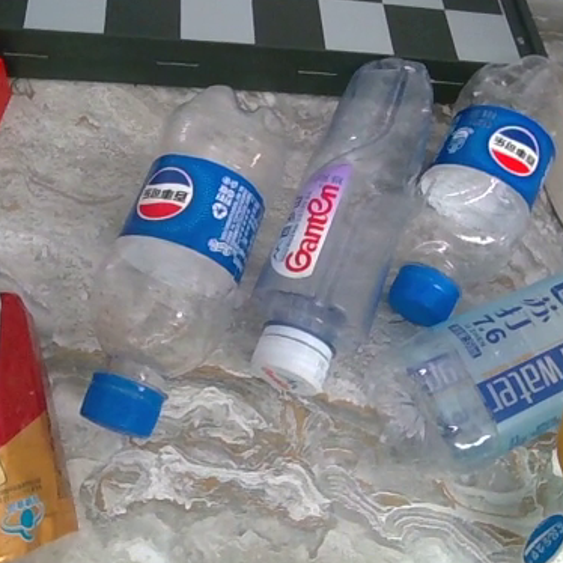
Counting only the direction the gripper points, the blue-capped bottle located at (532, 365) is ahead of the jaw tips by 120 millimeters.
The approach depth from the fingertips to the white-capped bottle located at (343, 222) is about 165 millimeters.
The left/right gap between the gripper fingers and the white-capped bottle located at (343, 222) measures 37 millimeters to the right.
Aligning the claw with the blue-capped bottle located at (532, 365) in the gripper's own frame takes 111 millimeters to the right and 89 millimeters down.
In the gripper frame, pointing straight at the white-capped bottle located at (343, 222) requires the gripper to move down.
